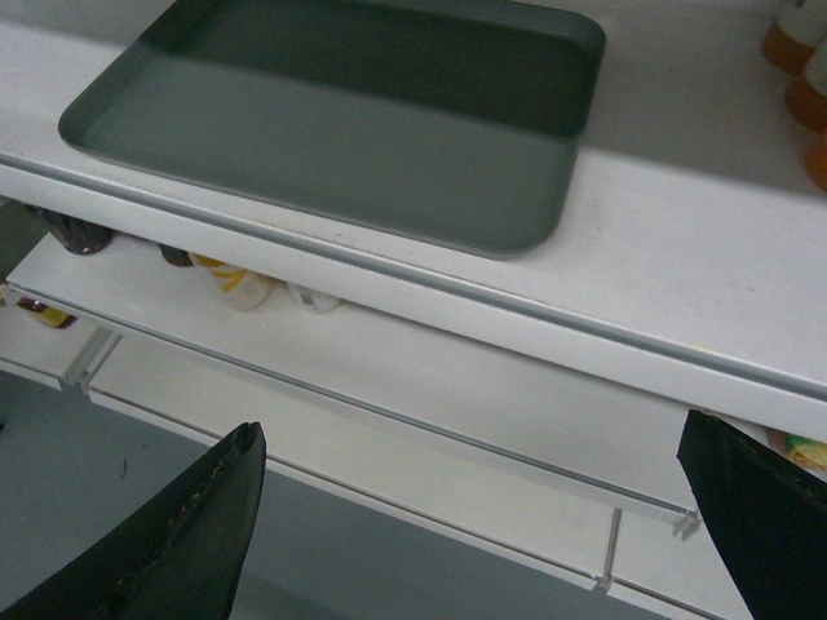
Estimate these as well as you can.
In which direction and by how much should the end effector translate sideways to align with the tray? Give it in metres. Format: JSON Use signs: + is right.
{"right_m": -0.068}
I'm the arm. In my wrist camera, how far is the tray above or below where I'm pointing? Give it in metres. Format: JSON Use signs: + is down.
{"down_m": -0.010}
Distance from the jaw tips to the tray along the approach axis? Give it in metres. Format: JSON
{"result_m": 0.329}
